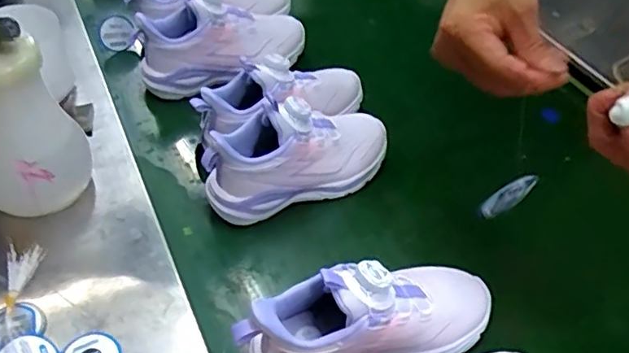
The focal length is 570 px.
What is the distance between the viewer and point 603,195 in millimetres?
634

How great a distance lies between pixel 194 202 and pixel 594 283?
0.398 metres

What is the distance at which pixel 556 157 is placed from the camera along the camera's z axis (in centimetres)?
66.7

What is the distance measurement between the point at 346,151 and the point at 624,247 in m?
0.292

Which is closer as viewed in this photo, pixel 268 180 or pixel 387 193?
pixel 268 180

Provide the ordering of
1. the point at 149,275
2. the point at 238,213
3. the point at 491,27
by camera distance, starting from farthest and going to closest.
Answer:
the point at 238,213
the point at 149,275
the point at 491,27

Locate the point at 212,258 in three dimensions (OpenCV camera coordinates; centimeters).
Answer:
(-10.2, 8.2, 56.3)

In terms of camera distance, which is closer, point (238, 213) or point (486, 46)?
point (486, 46)

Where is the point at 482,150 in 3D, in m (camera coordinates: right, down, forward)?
(0.204, -0.031, 0.717)

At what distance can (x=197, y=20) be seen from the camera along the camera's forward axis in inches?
26.04

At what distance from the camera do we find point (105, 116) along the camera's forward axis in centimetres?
61.6

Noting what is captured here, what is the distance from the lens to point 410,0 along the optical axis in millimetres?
905

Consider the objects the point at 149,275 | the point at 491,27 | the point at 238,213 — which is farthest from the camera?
the point at 238,213

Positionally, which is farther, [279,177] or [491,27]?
[279,177]

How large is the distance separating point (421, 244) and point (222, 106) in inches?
9.77

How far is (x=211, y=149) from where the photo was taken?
20.87 inches

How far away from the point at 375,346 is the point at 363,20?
1.778 ft

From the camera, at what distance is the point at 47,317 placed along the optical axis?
474mm

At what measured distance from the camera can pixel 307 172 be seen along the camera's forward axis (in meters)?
0.574

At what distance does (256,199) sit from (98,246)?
157 millimetres

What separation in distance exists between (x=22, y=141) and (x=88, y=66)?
211 mm

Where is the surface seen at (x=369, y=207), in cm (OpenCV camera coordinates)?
(5.6, 3.2, 60.6)

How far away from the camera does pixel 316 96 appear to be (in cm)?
63.9
